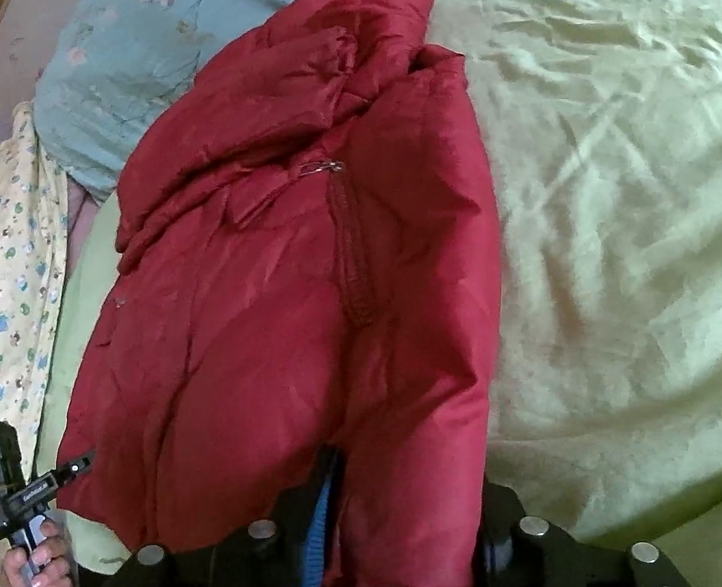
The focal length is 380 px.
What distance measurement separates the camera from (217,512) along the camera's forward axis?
0.133 m

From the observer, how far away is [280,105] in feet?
0.910

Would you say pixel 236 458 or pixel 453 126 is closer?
pixel 236 458

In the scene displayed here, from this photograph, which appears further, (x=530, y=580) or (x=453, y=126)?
(x=453, y=126)

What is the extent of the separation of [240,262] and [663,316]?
220 mm

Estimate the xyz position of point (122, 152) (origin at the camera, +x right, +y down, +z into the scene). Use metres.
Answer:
(-0.511, -0.321, 0.671)

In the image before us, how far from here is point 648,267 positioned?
101 mm

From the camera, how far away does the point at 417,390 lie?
0.313 ft

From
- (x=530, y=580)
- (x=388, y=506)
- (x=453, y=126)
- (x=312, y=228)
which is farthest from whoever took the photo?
(x=312, y=228)

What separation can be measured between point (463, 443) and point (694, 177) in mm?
137

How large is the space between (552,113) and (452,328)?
0.150 metres

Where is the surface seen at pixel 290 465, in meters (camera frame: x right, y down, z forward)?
(-0.026, 0.060, 0.126)

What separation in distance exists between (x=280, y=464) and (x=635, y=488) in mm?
117

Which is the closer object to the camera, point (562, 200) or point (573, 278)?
point (573, 278)

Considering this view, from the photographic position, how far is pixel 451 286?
107 millimetres

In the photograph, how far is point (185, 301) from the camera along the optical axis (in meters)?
0.260

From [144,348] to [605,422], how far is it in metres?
0.303

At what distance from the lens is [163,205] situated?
1.121 ft

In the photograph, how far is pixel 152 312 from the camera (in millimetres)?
285

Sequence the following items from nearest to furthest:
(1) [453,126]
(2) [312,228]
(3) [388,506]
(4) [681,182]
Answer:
(3) [388,506], (4) [681,182], (1) [453,126], (2) [312,228]

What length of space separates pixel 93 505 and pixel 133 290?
0.674ft

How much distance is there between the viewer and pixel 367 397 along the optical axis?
0.113 meters

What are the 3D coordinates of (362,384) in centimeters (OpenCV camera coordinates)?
(0.0, 2.8, 11.8)
